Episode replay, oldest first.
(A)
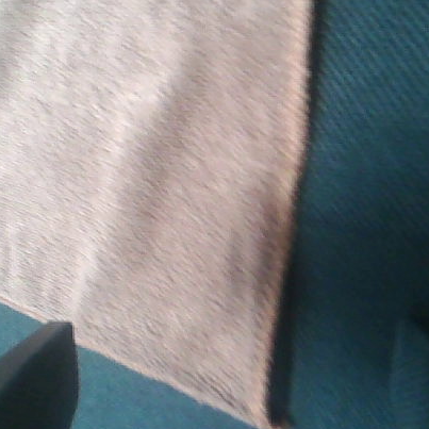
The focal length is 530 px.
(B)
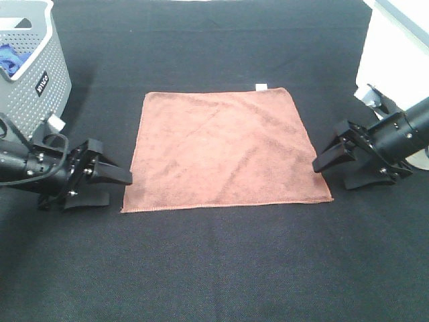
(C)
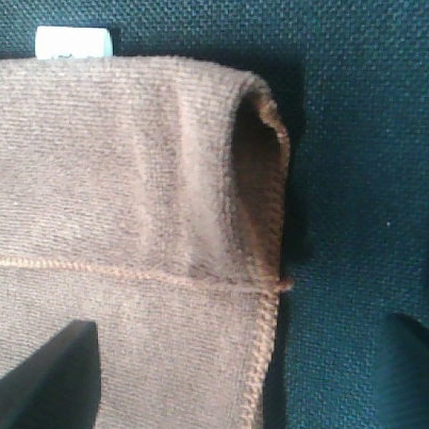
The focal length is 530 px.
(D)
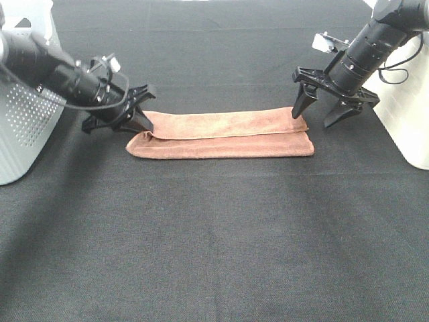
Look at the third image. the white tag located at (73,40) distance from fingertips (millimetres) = 106
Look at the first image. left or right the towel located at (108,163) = left
